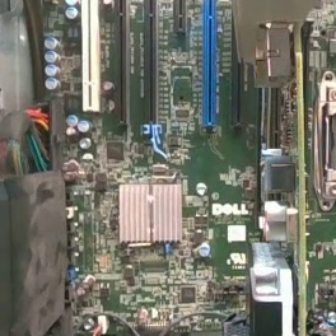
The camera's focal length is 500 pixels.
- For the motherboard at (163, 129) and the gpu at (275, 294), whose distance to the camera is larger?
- The motherboard.
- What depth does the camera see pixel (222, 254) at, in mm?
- 370 millimetres.
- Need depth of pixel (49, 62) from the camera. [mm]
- 365 millimetres.
